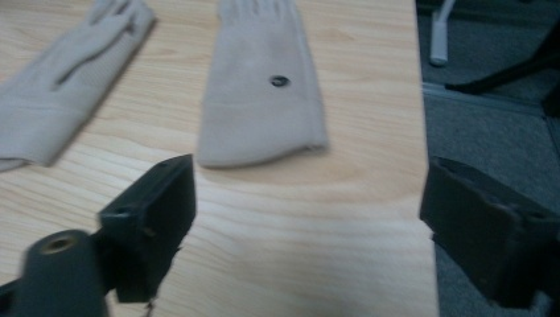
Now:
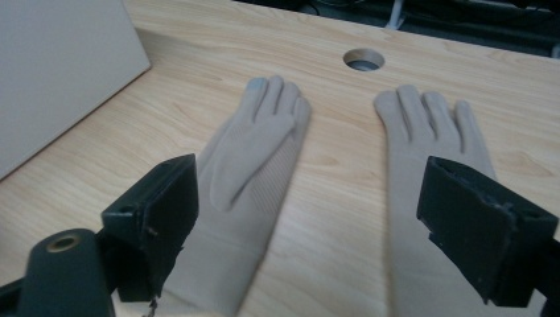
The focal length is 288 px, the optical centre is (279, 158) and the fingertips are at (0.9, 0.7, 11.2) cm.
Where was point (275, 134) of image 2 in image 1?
[111, 32]
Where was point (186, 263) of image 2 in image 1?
out of view
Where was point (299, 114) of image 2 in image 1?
[141, 19]
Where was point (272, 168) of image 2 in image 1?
[106, 56]
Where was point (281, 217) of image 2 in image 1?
[113, 93]
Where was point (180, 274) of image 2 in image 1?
out of view
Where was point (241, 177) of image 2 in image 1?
[68, 63]
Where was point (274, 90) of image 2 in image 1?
[118, 3]
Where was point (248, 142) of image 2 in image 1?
[81, 38]
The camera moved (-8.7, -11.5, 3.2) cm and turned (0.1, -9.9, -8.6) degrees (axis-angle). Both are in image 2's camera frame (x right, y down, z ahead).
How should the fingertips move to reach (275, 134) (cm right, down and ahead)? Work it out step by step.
Same point in image 1: (111, 32)
Lens distortion: small
Without the rotation = (111, 32) rotated by (-0.1, 9.9, 8.6) degrees = (191, 23)
Parallax in y = 23 − 134 = -111 px
Pixels from centre = 23 − 158 = -135 px
Depth = (focal length × move down − pixels from centre × move ahead) ÷ parallax = (288 × (-11.5) − (-135) × 3.2) ÷ (-111) = (-3312 − (-432)) ÷ (-111) = -2880 ÷ (-111) = 25.9 cm
Right of the camera = (x − centre x) × depth ÷ focal length = (275 − 279) × 25.9 ÷ 288 = -0.4 cm
Down from the camera = (y − centre y) × depth ÷ focal length = (134 − 158) × 25.9 ÷ 288 = -2.2 cm
From the fingertips = (right, down, depth) − fingertips = (-0.4, -2.2, 25.9) − (0.9, 0.7, 11.2) = (-1.3, -2.9, 14.7) cm
Is that point where the fingertips would close? no
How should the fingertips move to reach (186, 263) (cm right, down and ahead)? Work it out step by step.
Same point in image 1: out of view, so can't triangulate
Estimated depth ≈ 19.5 cm
Right of the camera = (x − centre x) × depth ÷ focal length = (186 − 279) × 19.5 ÷ 288 = -6.3 cm
Down from the camera = (y − centre y) × depth ÷ focal length = (263 − 158) × 19.5 ÷ 288 = 7.1 cm
From the fingertips = (right, down, depth) − fingertips = (-6.3, 7.1, 19.5) − (0.9, 0.7, 11.2) = (-7.2, 6.4, 8.3) cm
Is that point where the fingertips would close? no
